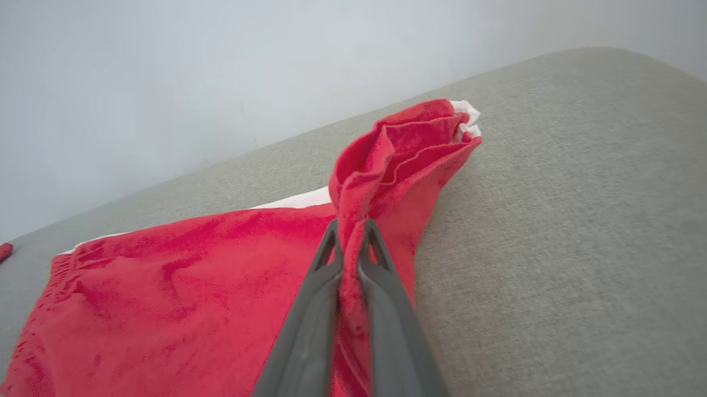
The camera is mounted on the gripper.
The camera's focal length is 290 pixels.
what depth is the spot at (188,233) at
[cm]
23.7 centimetres or so.
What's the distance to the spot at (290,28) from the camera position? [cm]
Estimated at 40.0 centimetres.
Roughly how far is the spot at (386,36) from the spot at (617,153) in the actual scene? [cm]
Roughly 31.6 centimetres in a straight line.
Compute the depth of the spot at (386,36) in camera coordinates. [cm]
Looks like 40.4 centimetres.
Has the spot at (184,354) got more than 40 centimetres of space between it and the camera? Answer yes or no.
no
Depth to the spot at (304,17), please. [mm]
I'd estimate 392 millimetres.
